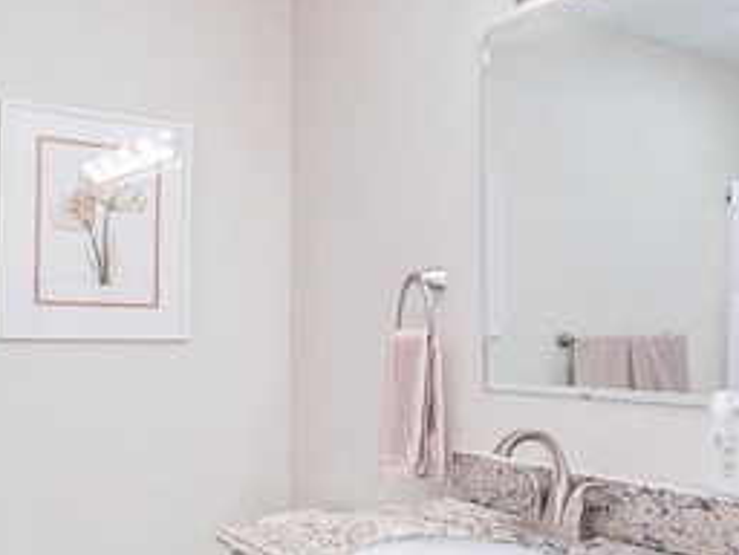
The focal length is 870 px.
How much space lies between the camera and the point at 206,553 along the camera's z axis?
2.56 metres

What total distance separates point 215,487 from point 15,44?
1293mm

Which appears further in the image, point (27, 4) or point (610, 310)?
point (27, 4)

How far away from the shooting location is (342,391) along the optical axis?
2438 mm

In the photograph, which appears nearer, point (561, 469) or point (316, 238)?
point (561, 469)

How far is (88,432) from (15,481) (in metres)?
0.21

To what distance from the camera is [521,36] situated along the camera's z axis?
1.85 meters

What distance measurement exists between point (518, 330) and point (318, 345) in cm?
87

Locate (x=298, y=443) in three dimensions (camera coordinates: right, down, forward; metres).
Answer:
(-0.20, 0.51, 2.65)

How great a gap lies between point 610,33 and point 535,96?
22 centimetres

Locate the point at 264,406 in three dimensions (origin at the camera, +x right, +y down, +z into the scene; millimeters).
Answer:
(-308, 398, 2674)

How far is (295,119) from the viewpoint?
2750mm

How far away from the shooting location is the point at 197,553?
8.33ft

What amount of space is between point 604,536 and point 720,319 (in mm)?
451

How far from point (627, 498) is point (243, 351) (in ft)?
4.75

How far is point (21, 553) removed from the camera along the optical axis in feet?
7.60

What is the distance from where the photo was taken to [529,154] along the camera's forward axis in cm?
182

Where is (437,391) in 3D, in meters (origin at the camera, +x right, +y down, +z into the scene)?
(0.16, 0.26, 1.96)

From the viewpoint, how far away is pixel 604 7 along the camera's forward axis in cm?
166

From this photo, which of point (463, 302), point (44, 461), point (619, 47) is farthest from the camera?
point (44, 461)

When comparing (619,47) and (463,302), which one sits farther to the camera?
(463,302)

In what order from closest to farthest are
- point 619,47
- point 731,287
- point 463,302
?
1. point 731,287
2. point 619,47
3. point 463,302

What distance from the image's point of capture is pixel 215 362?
261 centimetres
